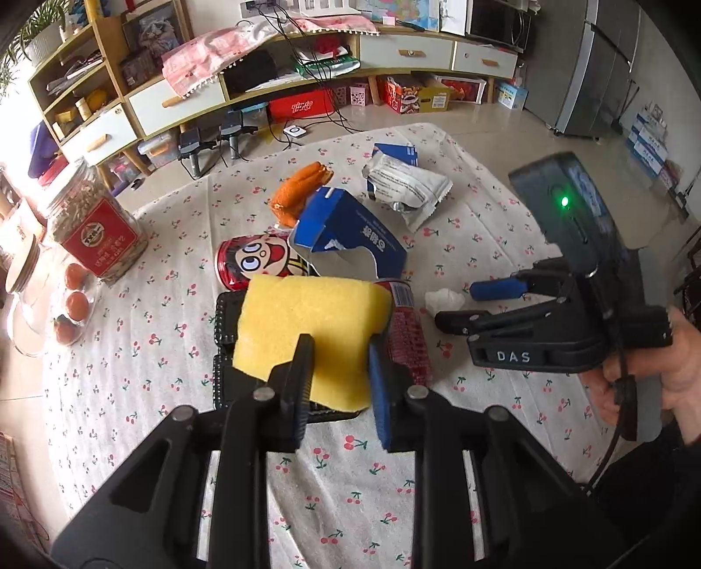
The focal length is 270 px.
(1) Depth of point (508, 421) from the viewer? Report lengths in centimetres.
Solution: Roughly 6 centimetres.
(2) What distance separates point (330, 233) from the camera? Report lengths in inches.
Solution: 8 inches, roughly.
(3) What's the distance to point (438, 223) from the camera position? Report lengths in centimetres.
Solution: I'd estimate 28 centimetres.
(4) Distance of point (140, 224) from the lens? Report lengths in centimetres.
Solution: I'd estimate 31 centimetres.
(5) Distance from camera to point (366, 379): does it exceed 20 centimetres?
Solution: Nope
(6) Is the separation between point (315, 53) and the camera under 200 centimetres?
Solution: Yep
